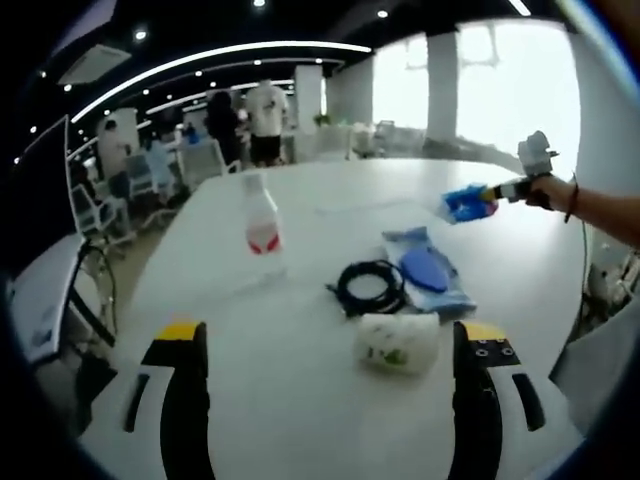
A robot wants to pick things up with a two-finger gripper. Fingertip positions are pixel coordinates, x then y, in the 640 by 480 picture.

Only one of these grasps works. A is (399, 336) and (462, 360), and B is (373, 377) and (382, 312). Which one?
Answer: B

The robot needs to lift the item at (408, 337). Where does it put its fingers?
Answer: [[388, 312], [398, 382]]

